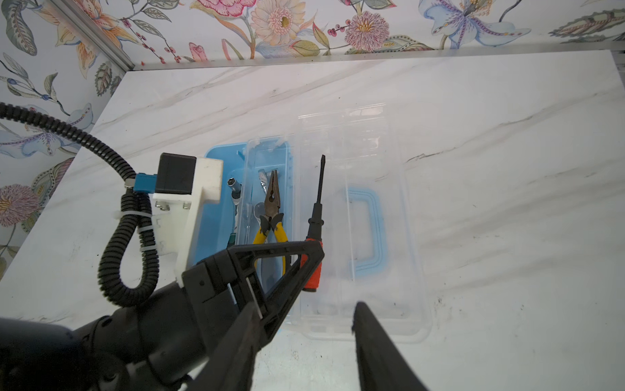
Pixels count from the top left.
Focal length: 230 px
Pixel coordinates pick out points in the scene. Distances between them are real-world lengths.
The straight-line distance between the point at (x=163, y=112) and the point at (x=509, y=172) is 72.6 centimetres.
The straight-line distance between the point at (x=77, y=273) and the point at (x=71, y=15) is 60.6 centimetres.
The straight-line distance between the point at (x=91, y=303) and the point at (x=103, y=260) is 41.5 centimetres.
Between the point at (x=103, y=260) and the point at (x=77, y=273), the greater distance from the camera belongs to the point at (x=77, y=273).
